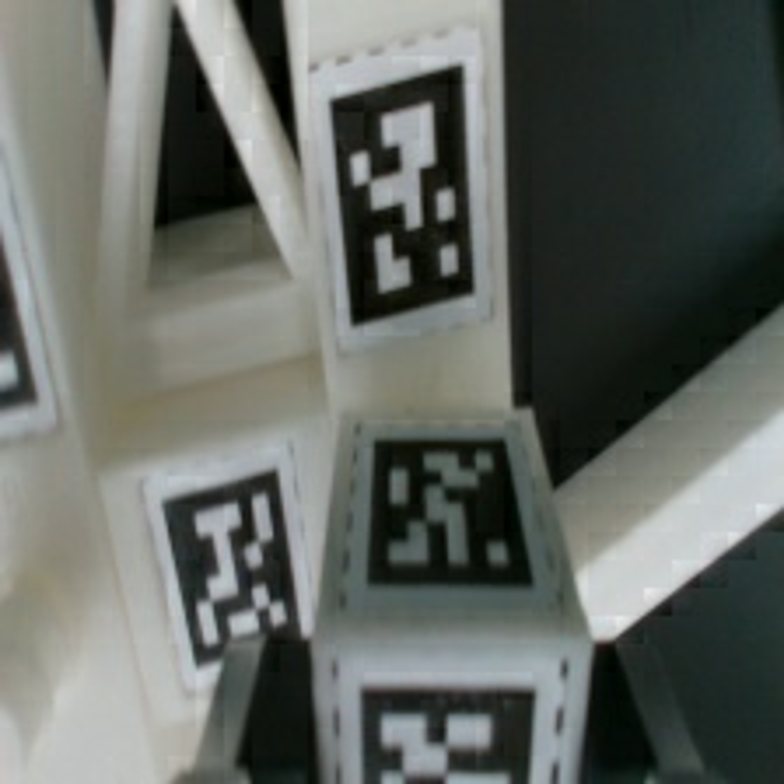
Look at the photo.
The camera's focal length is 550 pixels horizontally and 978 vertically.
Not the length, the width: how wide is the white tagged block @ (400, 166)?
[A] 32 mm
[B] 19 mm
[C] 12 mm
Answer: A
